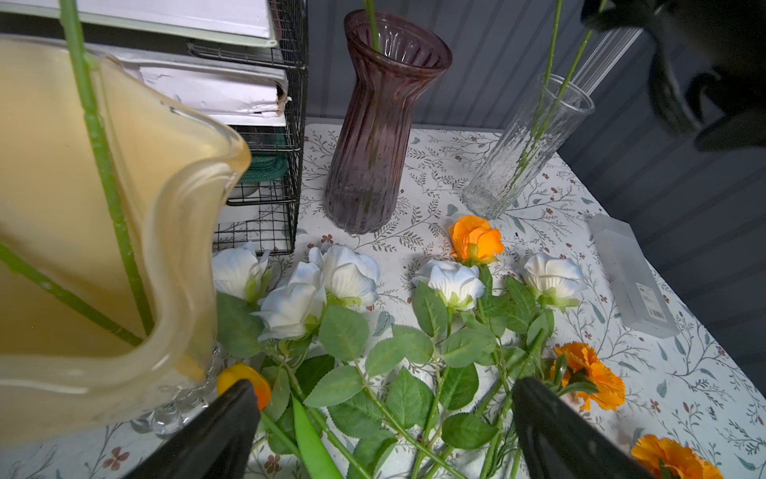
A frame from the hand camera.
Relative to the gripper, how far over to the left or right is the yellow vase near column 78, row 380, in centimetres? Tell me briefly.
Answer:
Should be 6 cm to the left.
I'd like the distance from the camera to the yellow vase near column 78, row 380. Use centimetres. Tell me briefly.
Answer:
Maybe 6 cm.
